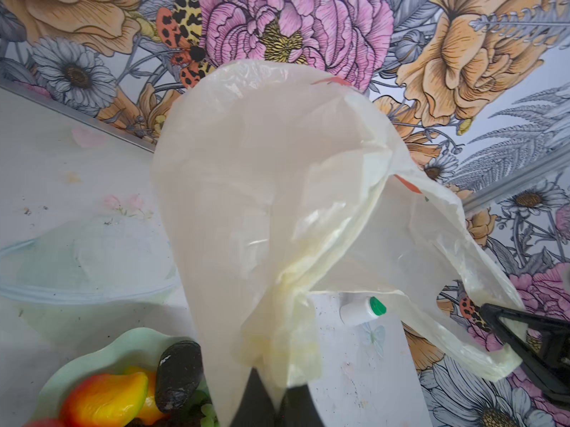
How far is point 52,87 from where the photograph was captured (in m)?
0.438

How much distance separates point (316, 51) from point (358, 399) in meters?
0.670

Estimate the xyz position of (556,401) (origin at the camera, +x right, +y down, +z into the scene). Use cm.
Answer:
(28.2, 18.2, 26.6)

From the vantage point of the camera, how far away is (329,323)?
0.593 meters

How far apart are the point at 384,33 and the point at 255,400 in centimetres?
51.4

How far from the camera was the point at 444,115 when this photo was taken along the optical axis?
541mm

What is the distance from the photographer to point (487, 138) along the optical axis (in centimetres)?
59.7

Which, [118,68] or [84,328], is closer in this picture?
[84,328]

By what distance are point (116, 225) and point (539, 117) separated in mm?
913

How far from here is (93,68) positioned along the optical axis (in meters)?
0.418

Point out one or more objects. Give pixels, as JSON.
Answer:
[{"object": "bag", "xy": [277, 185]}, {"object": "clear glass bowl", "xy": [70, 273]}]

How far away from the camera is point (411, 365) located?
2.334 feet

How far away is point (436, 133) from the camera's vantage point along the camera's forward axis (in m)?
0.575

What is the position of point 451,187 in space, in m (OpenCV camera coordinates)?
(0.497, -0.074, 0.734)

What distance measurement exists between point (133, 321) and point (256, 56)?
0.455 metres

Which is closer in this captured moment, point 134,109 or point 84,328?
point 84,328

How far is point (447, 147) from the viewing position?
0.611 metres

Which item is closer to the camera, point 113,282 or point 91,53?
point 113,282
